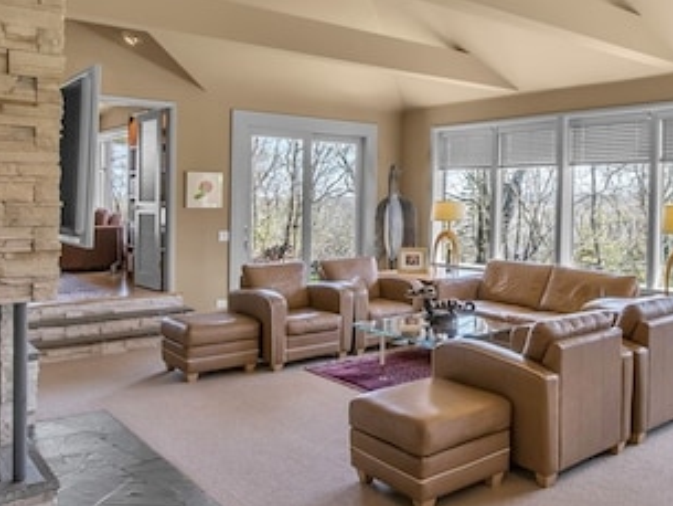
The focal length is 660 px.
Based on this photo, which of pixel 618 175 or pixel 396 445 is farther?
pixel 618 175

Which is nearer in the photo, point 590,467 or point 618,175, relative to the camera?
point 590,467

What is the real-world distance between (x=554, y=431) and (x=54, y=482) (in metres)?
2.39

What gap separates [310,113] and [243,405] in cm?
465

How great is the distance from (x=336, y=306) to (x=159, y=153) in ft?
10.2

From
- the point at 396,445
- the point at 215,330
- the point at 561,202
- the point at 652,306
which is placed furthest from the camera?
the point at 561,202

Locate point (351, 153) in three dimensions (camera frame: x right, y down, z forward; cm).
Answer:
(27, -141, 941)

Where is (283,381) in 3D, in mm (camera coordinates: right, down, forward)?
(-397, 1078, 5891)

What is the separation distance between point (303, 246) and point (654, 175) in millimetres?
4650

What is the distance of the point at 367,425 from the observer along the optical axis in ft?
12.1

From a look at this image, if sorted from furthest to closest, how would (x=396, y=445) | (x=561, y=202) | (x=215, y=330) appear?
(x=561, y=202) → (x=215, y=330) → (x=396, y=445)

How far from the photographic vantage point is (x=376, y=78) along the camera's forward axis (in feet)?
28.3

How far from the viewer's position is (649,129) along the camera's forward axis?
6347 mm

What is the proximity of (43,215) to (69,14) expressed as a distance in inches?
116

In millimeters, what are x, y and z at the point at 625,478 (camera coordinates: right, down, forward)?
(1660, 1295, 3620)

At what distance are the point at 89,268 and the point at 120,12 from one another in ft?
19.1

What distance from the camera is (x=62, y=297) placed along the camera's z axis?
763cm

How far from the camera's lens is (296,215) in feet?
29.6

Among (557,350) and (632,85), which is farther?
(632,85)

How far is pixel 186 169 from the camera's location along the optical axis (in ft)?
26.8

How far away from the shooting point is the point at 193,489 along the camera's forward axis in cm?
386

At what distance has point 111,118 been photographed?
11062 mm

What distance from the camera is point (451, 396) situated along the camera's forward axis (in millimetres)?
3681
